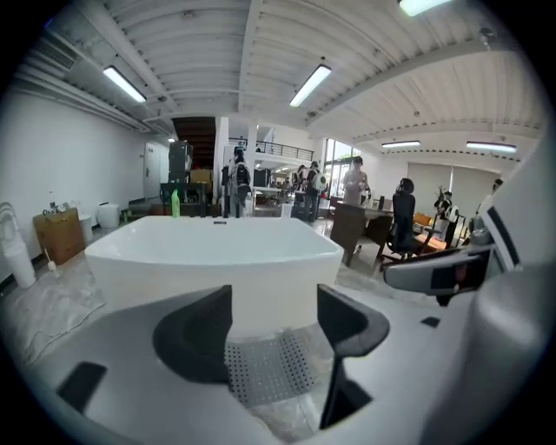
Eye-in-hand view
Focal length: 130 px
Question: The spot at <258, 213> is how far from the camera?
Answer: It's roughly 3.45 m from the lens.

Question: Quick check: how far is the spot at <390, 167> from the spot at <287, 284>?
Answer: approx 6.42 m

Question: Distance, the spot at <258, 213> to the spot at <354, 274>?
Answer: It's about 2.67 m.

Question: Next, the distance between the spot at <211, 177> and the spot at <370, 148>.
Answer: I get 5.80 m.

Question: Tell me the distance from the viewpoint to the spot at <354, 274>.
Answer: About 1.35 m.

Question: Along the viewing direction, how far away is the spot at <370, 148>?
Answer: 4.17 m or so.

